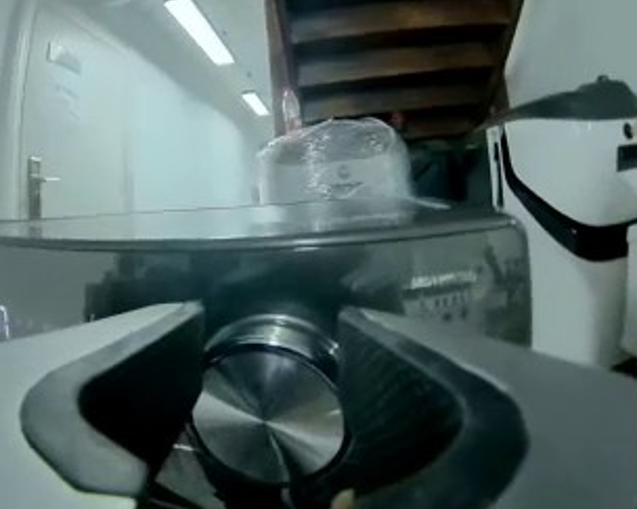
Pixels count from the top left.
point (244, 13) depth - 213.2 cm.
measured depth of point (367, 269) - 11.6 cm.
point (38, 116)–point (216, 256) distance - 188.2 cm.
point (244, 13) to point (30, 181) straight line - 218.8 cm.
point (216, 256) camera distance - 11.7 cm.
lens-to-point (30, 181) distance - 117.8 cm.
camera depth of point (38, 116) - 115.4 cm.
